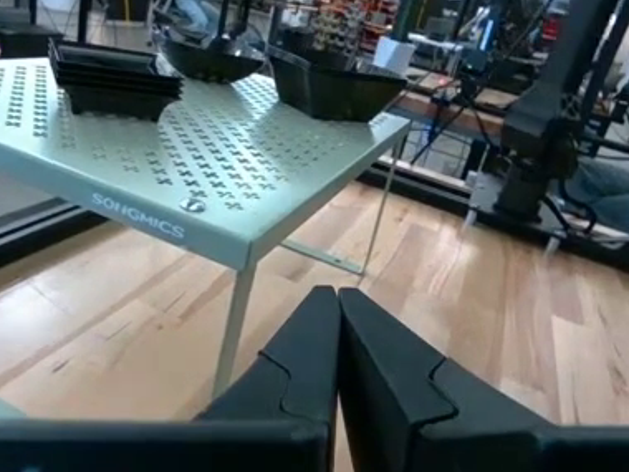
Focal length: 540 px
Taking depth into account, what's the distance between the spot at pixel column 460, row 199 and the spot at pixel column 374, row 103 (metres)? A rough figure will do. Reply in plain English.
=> Around 0.38 m, point to point.
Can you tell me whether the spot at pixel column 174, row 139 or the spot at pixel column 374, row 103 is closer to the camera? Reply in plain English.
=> The spot at pixel column 174, row 139, by the look of it.
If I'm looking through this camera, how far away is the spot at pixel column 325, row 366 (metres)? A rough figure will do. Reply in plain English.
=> 0.07 m or so.
